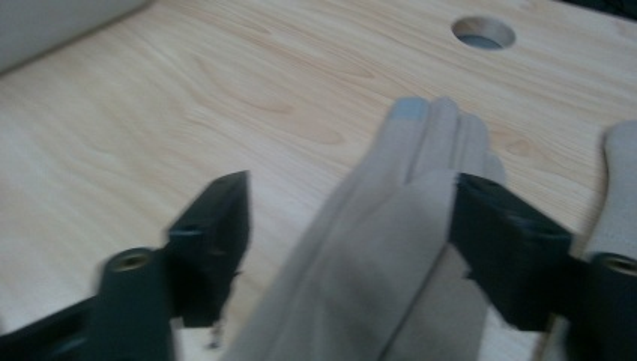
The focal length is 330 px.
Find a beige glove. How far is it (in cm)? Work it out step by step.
Position in the image: (373, 298)
Edge pixels: (318, 216), (482, 326)
Size in the image = √((482 - 318)² + (326 - 216)²) = 197 px
Real size ≈ 8.5 cm
Distance from the camera = focal length · real size / size in the image = 330 · 8.5 / 197 = 14.2 cm
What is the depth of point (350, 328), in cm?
13.1
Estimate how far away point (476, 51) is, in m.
0.25
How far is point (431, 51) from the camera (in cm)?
24.9
